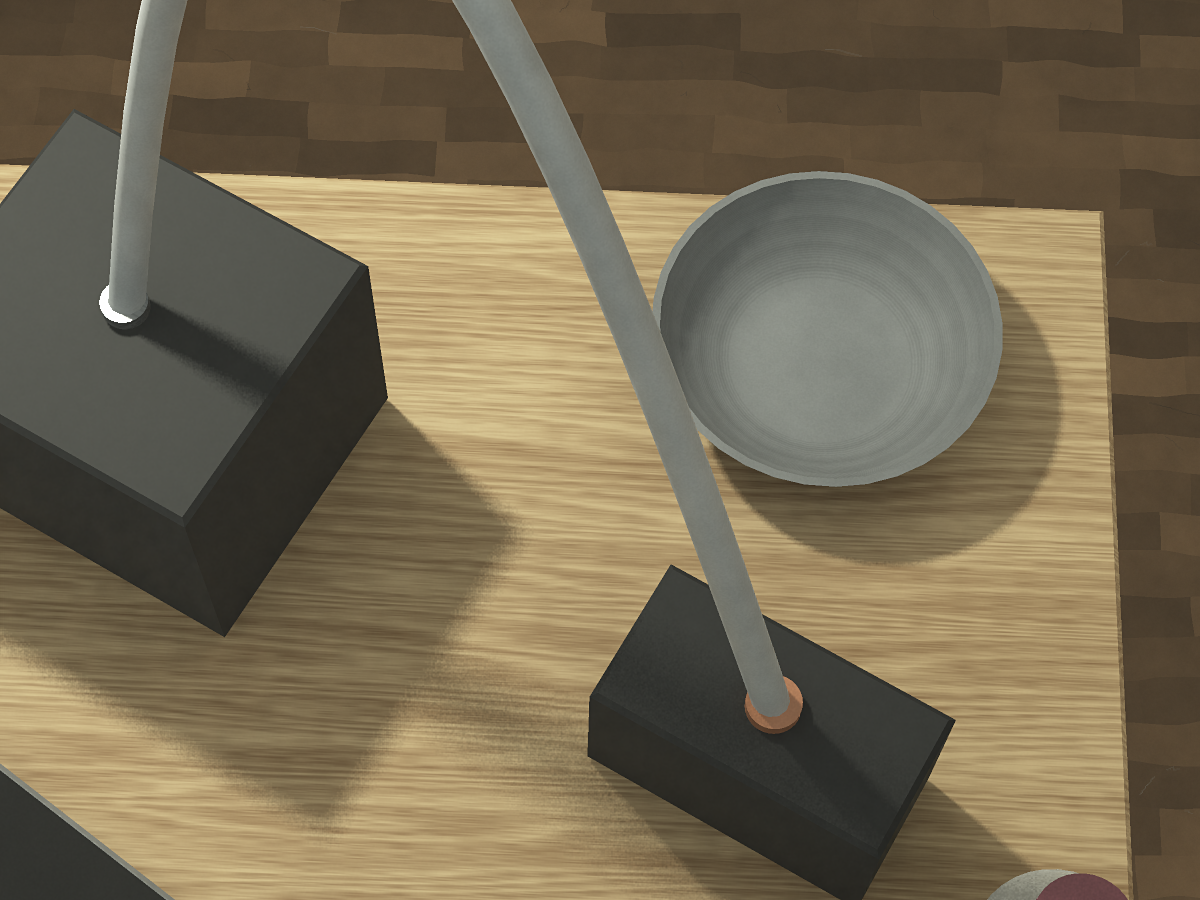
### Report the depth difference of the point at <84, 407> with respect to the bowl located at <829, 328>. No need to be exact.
-13 cm.

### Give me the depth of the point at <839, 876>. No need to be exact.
84 cm.

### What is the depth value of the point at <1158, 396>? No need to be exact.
174 cm.

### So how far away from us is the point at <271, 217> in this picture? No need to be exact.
84 cm.

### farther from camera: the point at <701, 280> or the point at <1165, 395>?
The point at <1165, 395>.

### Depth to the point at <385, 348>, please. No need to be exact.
94 cm.

